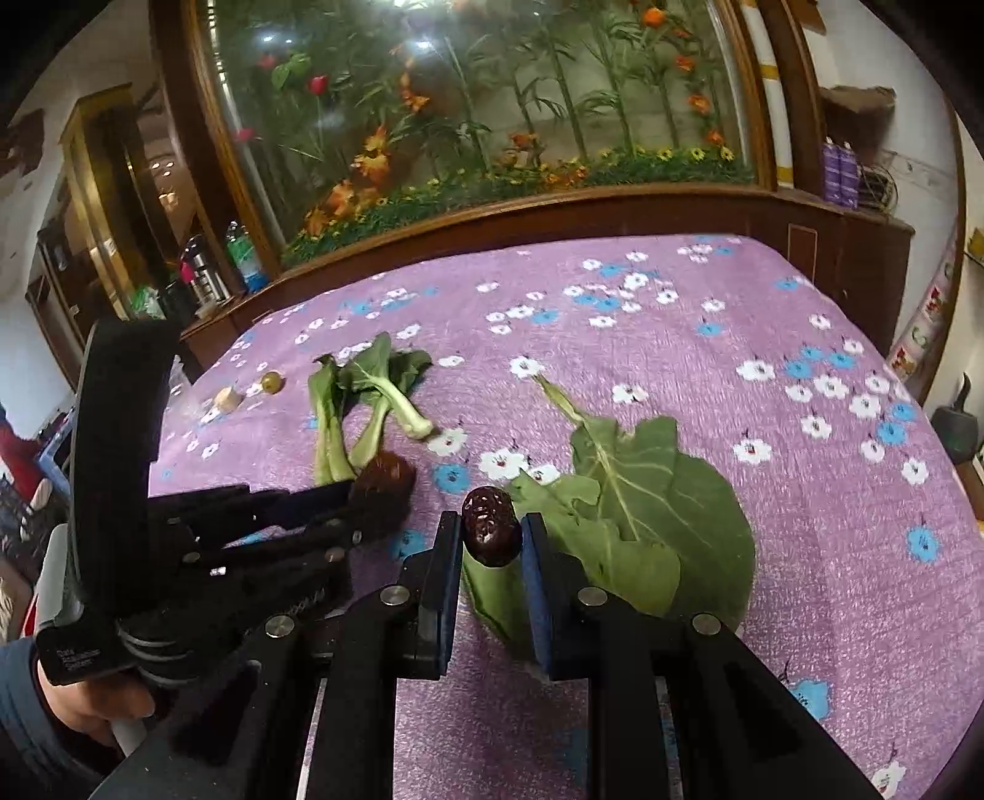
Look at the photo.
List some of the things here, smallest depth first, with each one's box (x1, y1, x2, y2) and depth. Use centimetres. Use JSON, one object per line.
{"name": "large green leaf", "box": [509, 472, 680, 616], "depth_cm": 12.9}
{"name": "large green leaf", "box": [462, 550, 532, 658], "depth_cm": 14.2}
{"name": "large green leaf", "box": [537, 376, 755, 629], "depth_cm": 15.8}
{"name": "large green leaf", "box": [308, 354, 355, 486], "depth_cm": 28.3}
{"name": "large green leaf", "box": [340, 332, 434, 440], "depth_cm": 29.1}
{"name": "large green leaf", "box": [348, 350, 432, 470], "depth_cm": 29.8}
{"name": "small green fruit", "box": [261, 371, 285, 395], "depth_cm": 35.9}
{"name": "green plastic bottle", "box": [226, 220, 269, 294], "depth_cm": 114.2}
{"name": "silver thermos", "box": [182, 234, 231, 303], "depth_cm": 138.3}

